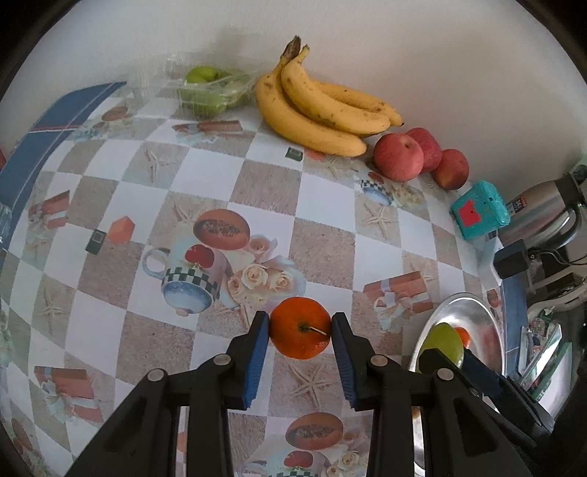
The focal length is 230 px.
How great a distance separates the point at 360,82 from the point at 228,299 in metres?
0.377

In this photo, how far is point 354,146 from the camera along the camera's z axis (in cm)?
25.9

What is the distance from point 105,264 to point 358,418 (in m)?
0.276

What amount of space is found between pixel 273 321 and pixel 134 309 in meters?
0.126

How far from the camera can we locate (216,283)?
0.179 meters

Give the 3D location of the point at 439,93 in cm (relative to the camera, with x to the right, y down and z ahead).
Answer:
(25.1, -29.0, 25.7)

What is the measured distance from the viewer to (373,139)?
0.323 m

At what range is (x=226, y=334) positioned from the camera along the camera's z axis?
0.550 ft

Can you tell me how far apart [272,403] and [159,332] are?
0.356 feet

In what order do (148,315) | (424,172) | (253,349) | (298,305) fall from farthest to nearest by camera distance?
(424,172)
(148,315)
(298,305)
(253,349)

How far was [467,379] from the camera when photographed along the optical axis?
90mm

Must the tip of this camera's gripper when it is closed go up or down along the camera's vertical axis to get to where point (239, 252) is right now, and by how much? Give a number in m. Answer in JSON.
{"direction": "up", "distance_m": 0.040}

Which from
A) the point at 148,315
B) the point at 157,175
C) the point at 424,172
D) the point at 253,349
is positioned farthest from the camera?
the point at 424,172

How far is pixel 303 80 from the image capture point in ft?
0.700

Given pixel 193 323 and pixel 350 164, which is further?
pixel 350 164

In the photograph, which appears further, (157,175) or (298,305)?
(157,175)

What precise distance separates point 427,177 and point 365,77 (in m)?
0.209

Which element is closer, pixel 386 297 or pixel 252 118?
pixel 386 297

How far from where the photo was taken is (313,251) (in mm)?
214

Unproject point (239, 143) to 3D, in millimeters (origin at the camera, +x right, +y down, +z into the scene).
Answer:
(-69, -137, 238)

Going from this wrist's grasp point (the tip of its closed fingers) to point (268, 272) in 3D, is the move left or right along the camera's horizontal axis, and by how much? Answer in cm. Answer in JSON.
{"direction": "left", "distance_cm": 2.5}

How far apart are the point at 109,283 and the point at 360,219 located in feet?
0.871

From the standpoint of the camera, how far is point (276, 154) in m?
0.245

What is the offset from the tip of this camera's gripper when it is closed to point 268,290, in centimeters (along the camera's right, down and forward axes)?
(-2.4, -0.7, 5.9)

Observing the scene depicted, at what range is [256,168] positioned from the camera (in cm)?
22.9

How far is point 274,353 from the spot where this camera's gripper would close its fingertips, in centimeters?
6.3

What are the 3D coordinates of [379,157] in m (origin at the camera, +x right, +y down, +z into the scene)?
(0.113, -0.137, 0.273)
